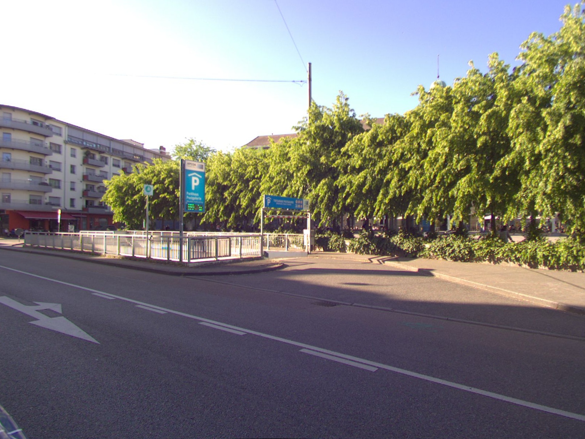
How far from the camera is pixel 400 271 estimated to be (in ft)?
41.6

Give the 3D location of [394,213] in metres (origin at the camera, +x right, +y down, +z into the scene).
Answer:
(4.53, -0.27, 16.45)

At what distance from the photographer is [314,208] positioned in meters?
21.2

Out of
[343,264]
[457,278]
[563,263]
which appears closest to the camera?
[457,278]

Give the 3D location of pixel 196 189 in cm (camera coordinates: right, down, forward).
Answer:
(-386, -117, 1444)

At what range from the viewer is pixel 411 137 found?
50.1 feet

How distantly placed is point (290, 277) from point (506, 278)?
6.06m

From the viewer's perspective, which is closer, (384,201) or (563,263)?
(563,263)

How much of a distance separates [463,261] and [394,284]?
5965 millimetres

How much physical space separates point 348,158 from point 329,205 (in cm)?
281

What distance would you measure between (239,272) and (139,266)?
4.61 meters

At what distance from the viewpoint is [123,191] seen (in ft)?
111

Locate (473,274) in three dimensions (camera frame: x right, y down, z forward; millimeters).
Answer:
(5393, 1587, 11184)

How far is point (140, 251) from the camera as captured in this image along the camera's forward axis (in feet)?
50.0

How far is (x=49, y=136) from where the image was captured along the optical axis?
5462 cm

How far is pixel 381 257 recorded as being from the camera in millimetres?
17208

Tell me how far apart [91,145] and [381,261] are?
65.2m

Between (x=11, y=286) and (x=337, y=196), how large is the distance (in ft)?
47.7

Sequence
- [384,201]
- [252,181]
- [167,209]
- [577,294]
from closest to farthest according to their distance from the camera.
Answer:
[577,294] < [384,201] < [252,181] < [167,209]

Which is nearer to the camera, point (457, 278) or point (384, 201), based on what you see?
point (457, 278)

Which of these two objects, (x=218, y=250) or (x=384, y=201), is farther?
(x=384, y=201)

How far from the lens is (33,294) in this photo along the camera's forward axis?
25.7 feet

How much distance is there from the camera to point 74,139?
6081 centimetres
